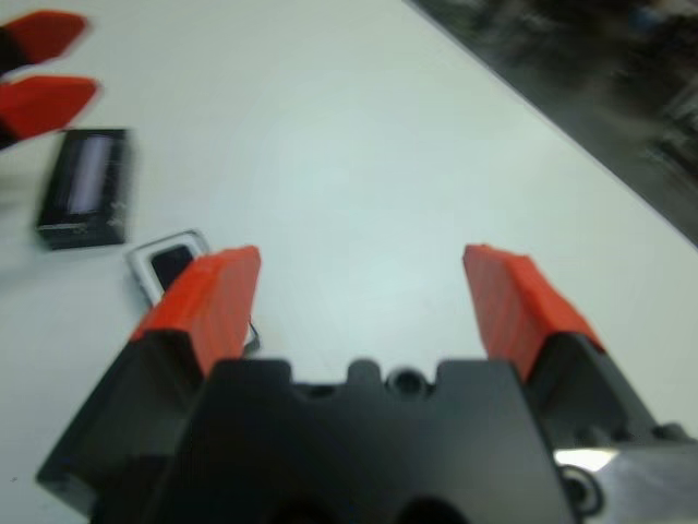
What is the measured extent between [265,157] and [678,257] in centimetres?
55.5

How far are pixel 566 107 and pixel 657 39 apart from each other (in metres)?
1.079

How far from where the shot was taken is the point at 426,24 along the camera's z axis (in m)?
0.682

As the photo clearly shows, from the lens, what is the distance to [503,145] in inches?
19.05

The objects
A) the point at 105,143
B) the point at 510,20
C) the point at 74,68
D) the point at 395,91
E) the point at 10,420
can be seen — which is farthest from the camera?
the point at 510,20

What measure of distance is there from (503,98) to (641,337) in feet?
1.486

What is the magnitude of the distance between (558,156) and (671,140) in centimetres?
252.2

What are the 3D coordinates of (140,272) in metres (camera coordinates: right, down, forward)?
(-0.150, -0.007, 0.221)

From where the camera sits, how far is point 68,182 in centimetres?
23.8

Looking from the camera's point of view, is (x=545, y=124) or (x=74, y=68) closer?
(x=74, y=68)

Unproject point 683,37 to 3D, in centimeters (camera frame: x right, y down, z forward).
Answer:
(232.8, -176.1, 219.3)

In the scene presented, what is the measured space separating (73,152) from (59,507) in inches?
9.73

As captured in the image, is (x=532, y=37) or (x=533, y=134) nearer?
(x=533, y=134)

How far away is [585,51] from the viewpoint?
236.8 cm

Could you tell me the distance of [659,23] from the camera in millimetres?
2294

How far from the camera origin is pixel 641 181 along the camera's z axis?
187.1 centimetres

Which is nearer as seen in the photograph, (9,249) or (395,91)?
(9,249)

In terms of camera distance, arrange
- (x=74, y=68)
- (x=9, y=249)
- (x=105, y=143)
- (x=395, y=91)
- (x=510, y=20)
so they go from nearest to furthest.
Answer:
1. (x=9, y=249)
2. (x=105, y=143)
3. (x=74, y=68)
4. (x=395, y=91)
5. (x=510, y=20)

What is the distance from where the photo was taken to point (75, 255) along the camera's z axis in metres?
0.237

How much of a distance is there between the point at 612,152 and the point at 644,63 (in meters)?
1.222

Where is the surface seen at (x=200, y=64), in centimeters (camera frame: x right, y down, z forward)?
(-19.9, -27.2, 40.3)

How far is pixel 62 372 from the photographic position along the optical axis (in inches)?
7.71

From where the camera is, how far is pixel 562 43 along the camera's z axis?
2.296 metres
